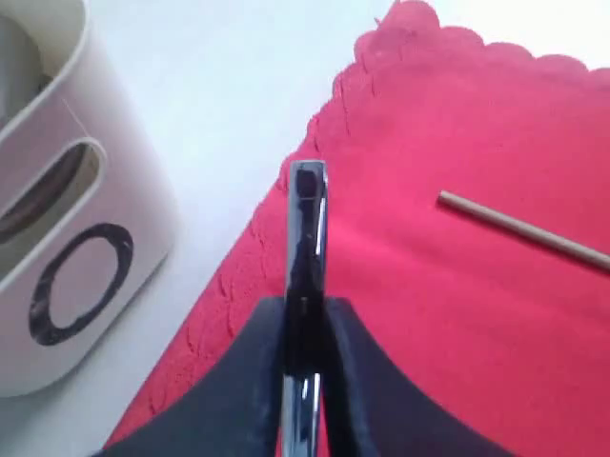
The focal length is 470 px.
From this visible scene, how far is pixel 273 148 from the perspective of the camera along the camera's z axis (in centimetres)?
32.6

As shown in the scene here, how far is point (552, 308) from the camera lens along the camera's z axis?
0.807ft

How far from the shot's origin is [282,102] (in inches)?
13.71

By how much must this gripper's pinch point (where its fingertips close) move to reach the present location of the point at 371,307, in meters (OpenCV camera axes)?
(0.036, 0.023, 0.137)

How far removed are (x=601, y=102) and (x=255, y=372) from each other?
12.80 inches

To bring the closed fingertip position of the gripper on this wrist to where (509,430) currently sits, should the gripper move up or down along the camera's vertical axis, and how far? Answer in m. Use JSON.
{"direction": "down", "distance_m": 0.072}

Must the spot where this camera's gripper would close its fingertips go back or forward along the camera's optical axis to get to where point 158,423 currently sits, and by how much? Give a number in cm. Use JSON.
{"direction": "back", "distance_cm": 5.4}

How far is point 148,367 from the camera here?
257 mm

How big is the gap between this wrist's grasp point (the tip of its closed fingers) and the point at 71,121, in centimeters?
12.6

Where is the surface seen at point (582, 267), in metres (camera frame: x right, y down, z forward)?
(0.150, 0.032, 0.255)

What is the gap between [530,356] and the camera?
23.6 centimetres

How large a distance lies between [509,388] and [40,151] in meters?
0.231

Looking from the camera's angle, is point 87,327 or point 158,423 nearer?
point 158,423

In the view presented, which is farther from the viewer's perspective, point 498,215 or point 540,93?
point 540,93

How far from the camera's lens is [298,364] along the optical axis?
0.106 metres

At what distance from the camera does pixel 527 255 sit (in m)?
0.263

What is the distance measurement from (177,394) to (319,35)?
0.285m

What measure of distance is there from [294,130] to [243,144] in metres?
0.038

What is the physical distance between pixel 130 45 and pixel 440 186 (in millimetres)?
288

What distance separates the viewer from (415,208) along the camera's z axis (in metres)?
0.285

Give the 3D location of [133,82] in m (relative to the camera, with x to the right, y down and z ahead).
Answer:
(-0.136, -0.100, 0.380)

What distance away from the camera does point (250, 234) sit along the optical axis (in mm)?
282

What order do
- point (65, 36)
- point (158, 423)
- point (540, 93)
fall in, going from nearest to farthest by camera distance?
point (158, 423)
point (65, 36)
point (540, 93)

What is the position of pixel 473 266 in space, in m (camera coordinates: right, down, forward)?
(0.095, 0.033, 0.263)

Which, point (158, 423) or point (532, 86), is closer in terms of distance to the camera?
point (158, 423)

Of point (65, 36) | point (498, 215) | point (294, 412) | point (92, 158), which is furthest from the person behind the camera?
point (498, 215)

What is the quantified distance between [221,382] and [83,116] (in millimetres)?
143
